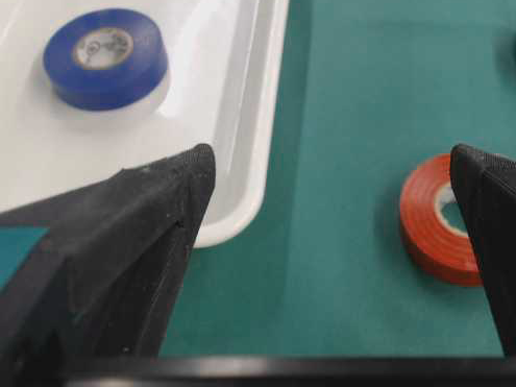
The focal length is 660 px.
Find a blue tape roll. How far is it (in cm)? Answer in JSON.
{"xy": [105, 61], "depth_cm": 43.6}
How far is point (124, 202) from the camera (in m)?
0.11
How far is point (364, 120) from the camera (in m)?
0.41
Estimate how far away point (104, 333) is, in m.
0.12
